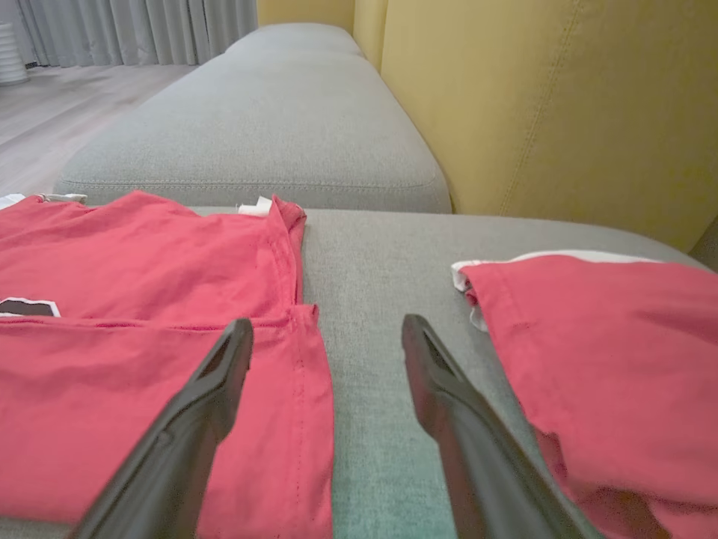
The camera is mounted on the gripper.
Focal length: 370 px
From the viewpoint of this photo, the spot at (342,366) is 0.17 metres away.
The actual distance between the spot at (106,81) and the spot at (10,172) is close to 1.65 metres.
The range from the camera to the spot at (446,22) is 0.65 metres.
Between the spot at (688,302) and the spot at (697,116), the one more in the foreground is the spot at (688,302).
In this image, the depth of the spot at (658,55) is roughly 0.36 metres.
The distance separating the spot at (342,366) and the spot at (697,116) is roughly 0.46 metres.
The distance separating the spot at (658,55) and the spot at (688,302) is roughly 0.31 metres.
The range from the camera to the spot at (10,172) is 1.22 metres.
